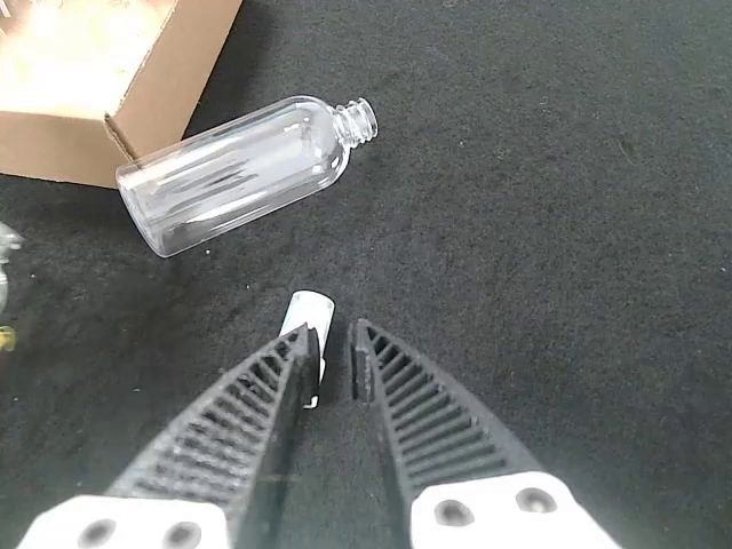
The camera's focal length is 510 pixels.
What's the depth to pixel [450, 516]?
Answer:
79 mm
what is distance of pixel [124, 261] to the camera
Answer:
234 mm
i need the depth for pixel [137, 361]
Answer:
211 mm
